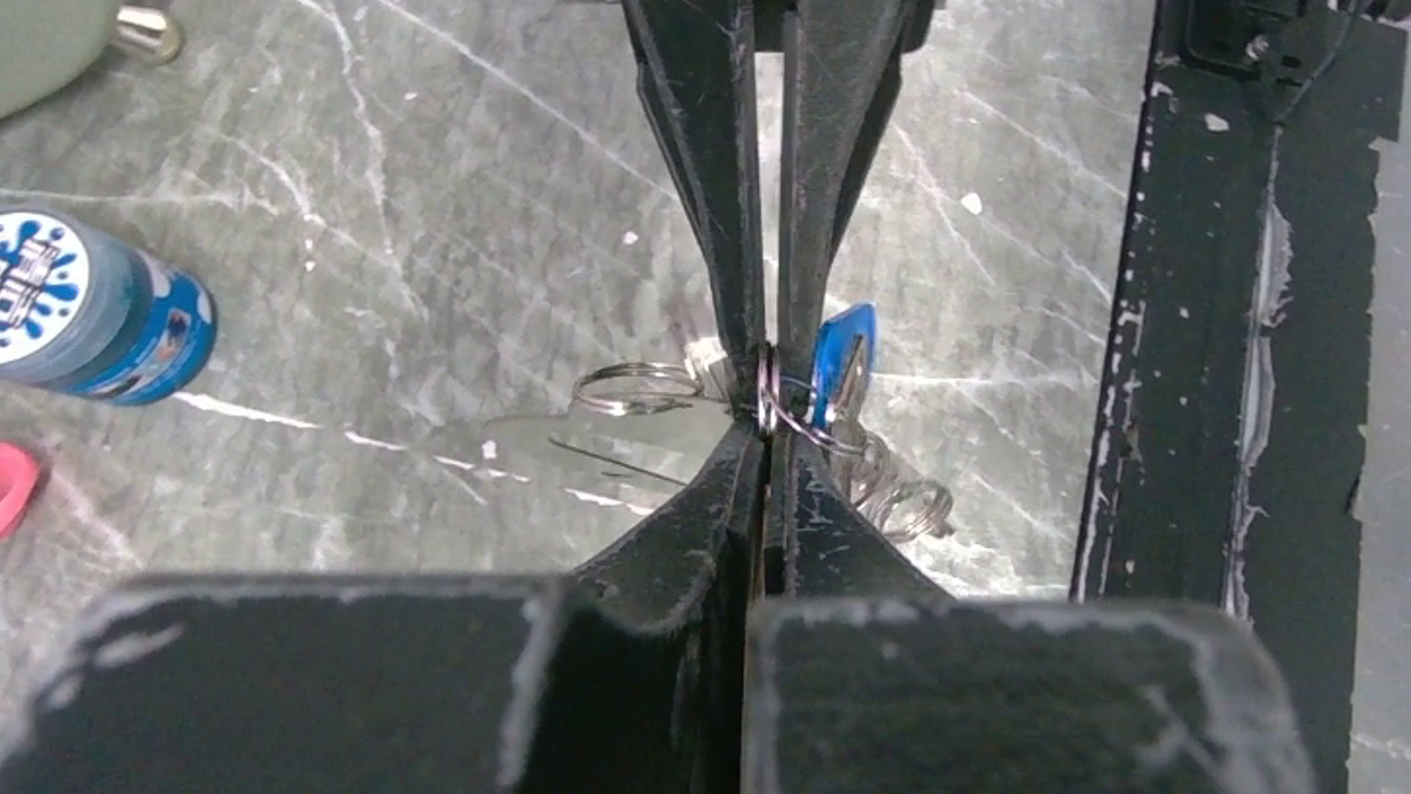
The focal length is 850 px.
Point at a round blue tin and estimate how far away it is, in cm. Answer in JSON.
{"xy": [96, 315], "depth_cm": 30.6}
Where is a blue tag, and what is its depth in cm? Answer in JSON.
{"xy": [826, 369], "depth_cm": 15.0}
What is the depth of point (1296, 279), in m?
0.388
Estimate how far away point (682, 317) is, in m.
0.378
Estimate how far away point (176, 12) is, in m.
0.409
